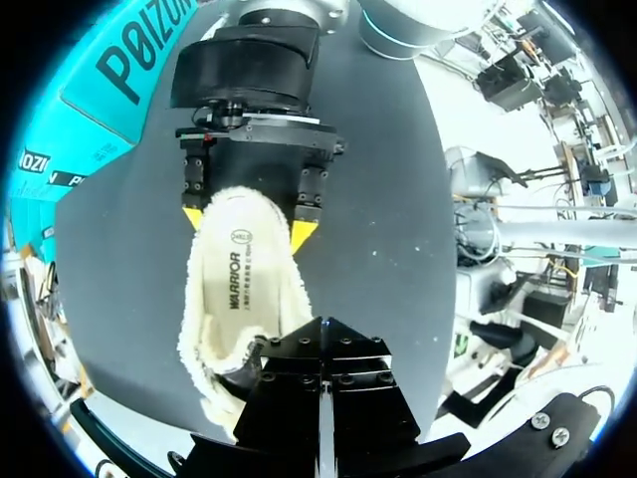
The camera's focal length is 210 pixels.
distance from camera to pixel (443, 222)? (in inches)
Roughly 8.9 inches from the viewpoint.
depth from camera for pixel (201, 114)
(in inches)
Approximately 6.9 inches.
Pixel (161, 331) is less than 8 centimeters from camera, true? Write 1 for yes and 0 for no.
0
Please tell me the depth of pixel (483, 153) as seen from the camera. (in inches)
Depth: 28.1 inches.
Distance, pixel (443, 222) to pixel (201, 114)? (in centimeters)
Somewhere around 31.1 centimeters.
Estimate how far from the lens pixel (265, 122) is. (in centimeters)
That's 12.1 centimeters.
